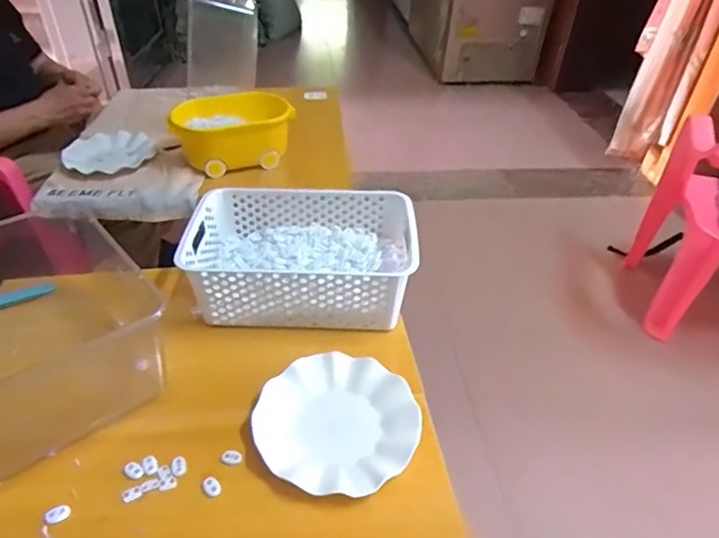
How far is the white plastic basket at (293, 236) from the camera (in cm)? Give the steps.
Edge pixels: (175, 253), (419, 263)
Physical size ~ 34.9 cm
Apparent size = sqrt((419 - 175)**2 + (263 - 253)**2) = 244 px
Focal length ~ 520 px
Distance = focal length * physical size / apparent size = 520 * 34.9 / 244 = 74.4 cm
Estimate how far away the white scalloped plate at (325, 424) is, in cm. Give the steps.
Edge pixels: (249, 424), (422, 424)
Physical size ~ 19.5 cm
Apparent size = 422 - 249 = 173 px
Distance = focal length * physical size / apparent size = 520 * 19.5 / 173 = 58.6 cm
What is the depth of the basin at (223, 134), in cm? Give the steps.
Edge pixels: (169, 129), (294, 108)
Physical size ~ 26.3 cm
Apparent size = sqrt((294 - 169)**2 + (129 - 108)**2) = 127 px
Distance = focal length * physical size / apparent size = 520 * 26.3 / 127 = 107.7 cm
